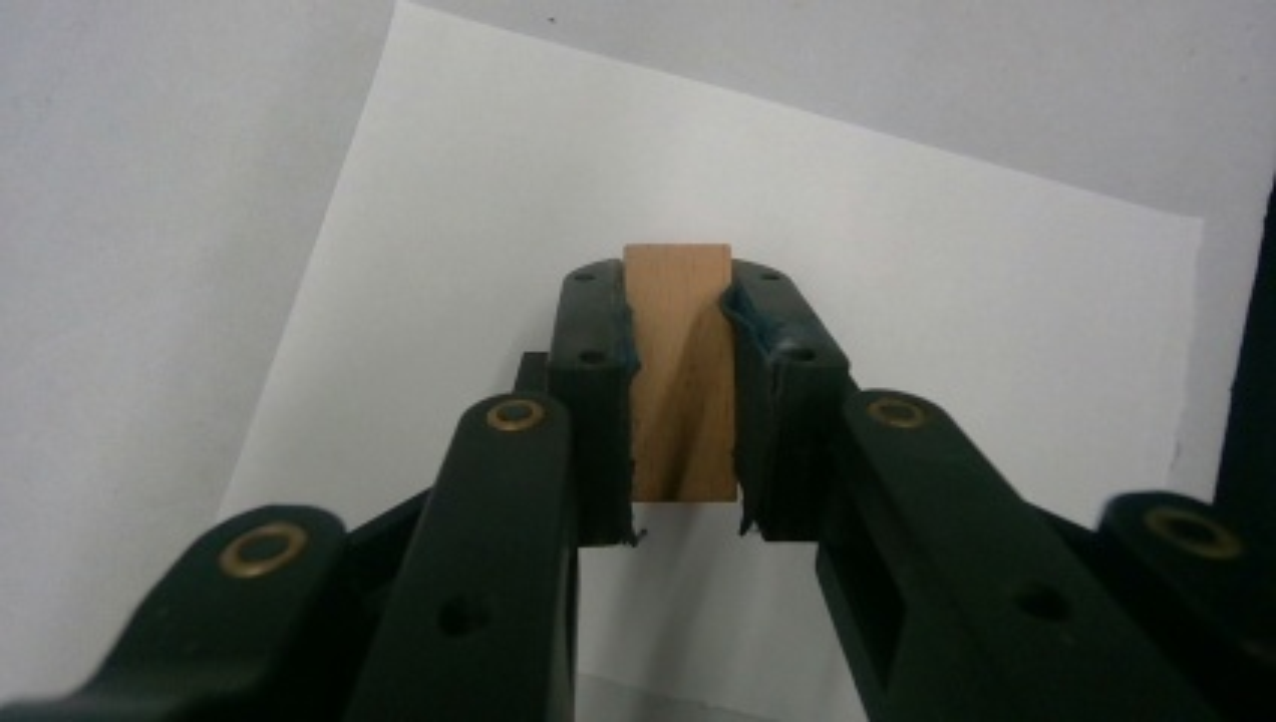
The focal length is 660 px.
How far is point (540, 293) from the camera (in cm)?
11.1
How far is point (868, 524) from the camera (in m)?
0.068
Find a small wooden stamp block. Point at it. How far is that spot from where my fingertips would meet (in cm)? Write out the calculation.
Where the fingertips would meet: pixel (667, 333), depth ≈ 10.8 cm
Small wooden stamp block: pixel (681, 362), depth ≈ 9.5 cm
Ahead = object depth - fingertip depth = 9.5 - 10.8 = -1.3 cm
Right of the fingertips ≈ 0.2 cm
Down from the fingertips ≈ 0.5 cm
Distance = sqrt(ahead^2 + right^2 + down^2) = sqrt((-1.3)^2 + 0.2^2 + 0.5^2) = 1.4 cm
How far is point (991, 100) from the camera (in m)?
0.119
